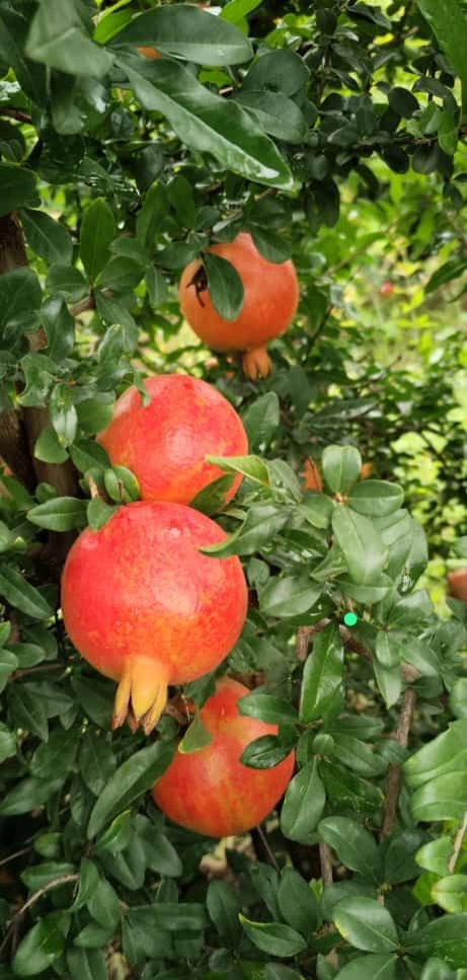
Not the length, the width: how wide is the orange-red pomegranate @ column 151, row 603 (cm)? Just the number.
9.1
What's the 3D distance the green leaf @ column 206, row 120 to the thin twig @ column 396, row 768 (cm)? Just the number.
31.5
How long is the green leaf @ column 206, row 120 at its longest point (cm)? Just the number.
7.2
